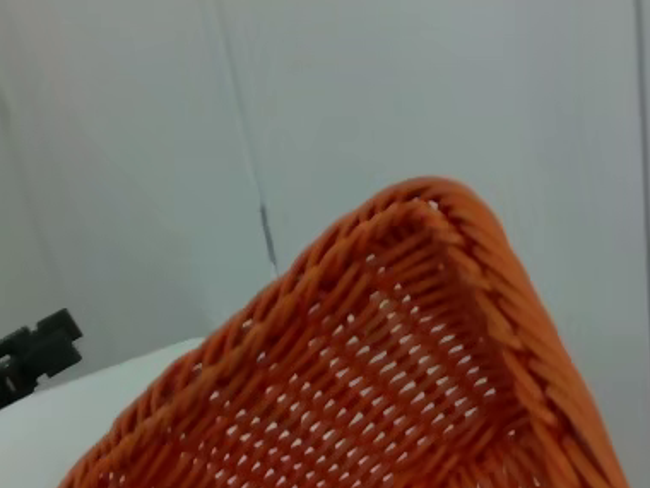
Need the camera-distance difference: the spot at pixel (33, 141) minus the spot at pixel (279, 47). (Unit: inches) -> About 18.8 inches.
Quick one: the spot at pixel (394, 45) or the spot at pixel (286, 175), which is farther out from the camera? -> The spot at pixel (286, 175) lies farther out.
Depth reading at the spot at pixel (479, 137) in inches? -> I'd say 19.2 inches.
